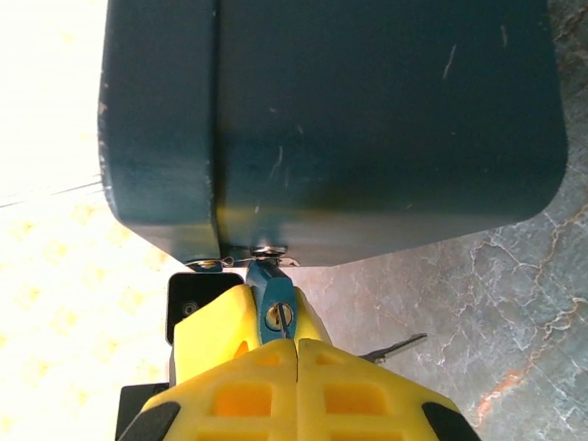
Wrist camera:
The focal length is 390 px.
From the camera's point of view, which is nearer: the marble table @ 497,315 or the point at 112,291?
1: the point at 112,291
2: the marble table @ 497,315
2
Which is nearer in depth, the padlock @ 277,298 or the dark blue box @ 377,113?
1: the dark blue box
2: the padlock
1
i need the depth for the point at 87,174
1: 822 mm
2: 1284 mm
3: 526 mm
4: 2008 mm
1
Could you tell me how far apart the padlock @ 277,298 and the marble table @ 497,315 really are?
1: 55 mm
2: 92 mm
2
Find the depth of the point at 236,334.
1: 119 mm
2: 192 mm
1
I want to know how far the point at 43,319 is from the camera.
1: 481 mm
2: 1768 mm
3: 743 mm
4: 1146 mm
3
